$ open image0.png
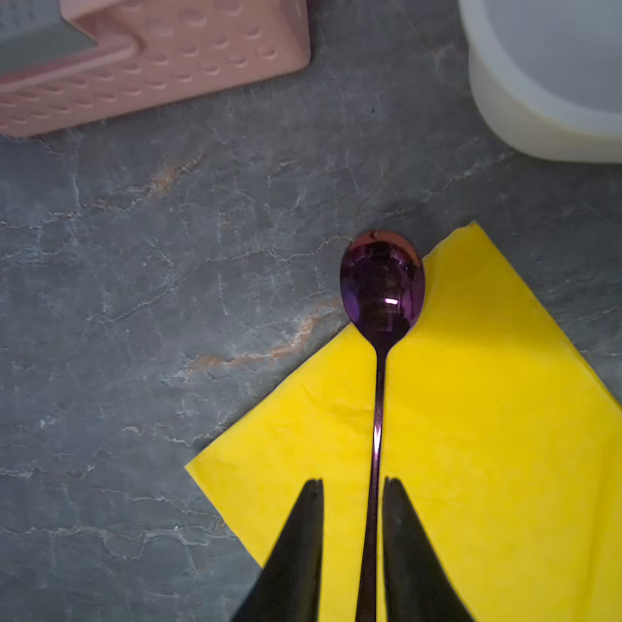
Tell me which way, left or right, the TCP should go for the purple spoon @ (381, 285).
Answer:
right
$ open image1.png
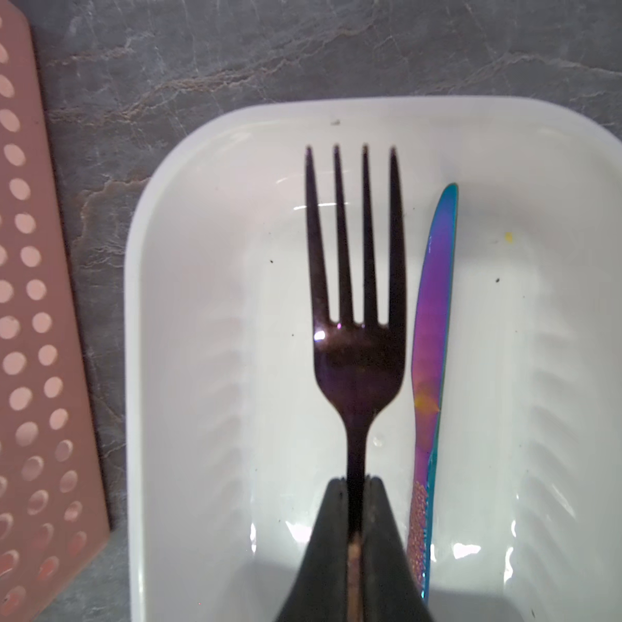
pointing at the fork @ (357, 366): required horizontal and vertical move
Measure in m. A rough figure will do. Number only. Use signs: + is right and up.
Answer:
(0.00, 0.03)
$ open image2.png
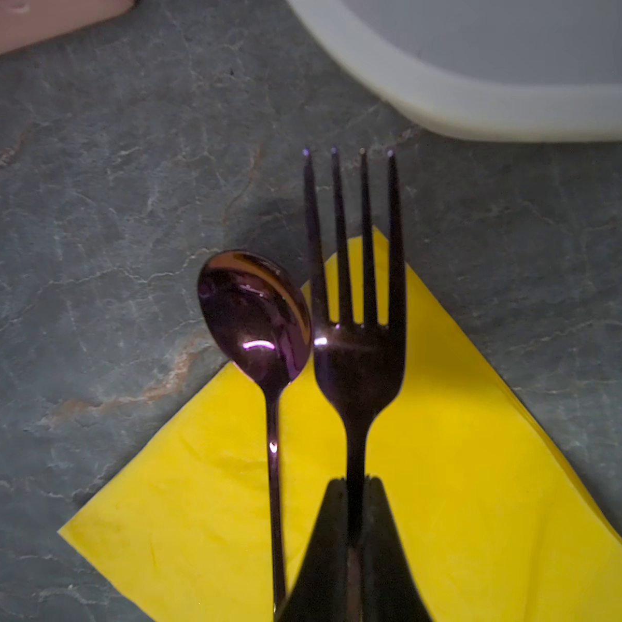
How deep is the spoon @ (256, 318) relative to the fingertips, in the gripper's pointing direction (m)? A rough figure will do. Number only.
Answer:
0.04
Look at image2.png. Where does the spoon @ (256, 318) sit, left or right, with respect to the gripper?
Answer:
left
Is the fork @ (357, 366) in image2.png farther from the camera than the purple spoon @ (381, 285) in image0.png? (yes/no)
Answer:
No
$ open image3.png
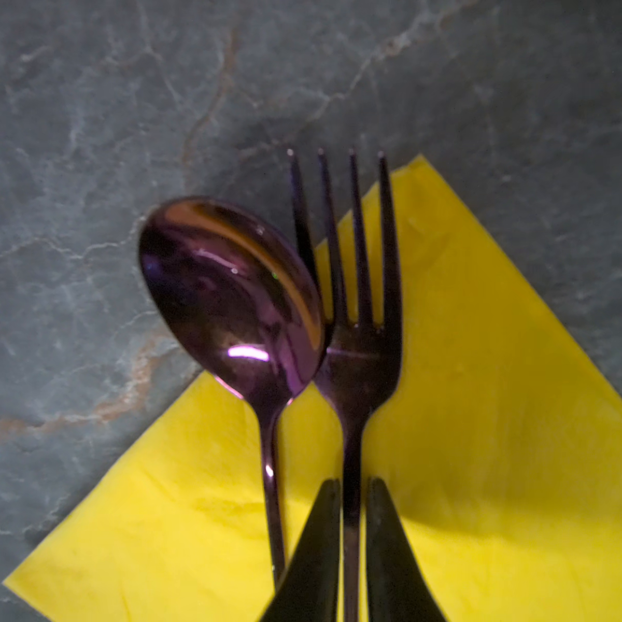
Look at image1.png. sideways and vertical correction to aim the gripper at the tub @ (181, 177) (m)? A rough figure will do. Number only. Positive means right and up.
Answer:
(-0.05, 0.07)
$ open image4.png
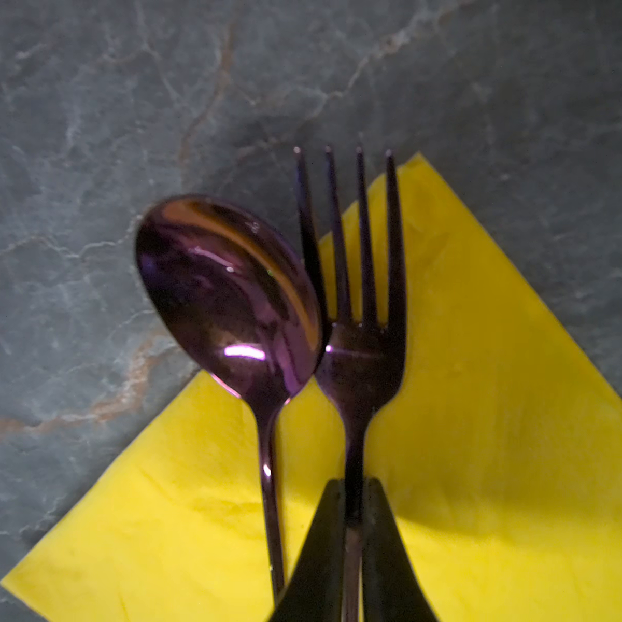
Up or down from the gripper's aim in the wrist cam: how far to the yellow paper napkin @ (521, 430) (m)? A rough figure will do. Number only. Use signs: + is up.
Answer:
0.02
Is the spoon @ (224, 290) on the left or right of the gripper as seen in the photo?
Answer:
left
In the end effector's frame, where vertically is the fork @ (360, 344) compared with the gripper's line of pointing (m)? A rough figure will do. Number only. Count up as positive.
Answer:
0.04
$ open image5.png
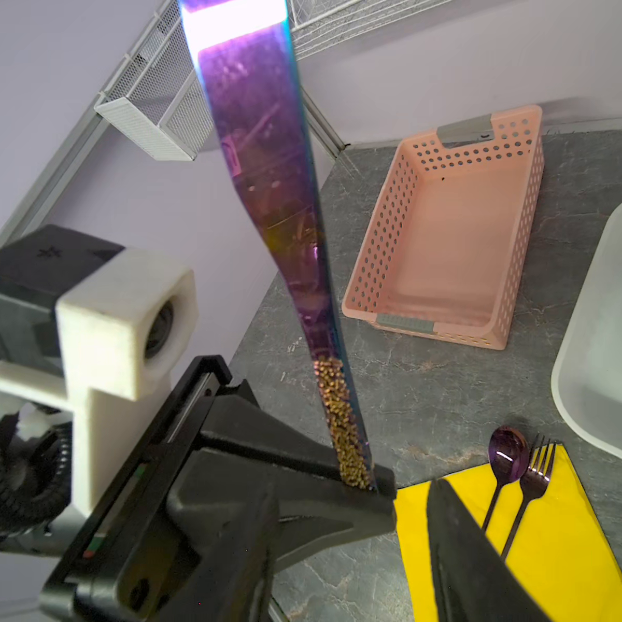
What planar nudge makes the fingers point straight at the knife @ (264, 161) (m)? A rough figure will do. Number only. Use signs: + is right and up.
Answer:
(-0.02, 0.08)
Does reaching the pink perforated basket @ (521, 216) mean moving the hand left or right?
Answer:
right
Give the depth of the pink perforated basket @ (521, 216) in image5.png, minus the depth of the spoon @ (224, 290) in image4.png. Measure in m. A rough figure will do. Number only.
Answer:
0.33
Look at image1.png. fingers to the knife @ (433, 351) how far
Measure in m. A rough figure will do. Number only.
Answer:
0.08
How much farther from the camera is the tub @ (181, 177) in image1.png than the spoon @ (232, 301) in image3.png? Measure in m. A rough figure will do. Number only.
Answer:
0.04
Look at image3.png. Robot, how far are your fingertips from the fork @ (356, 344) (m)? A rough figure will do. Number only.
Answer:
0.04
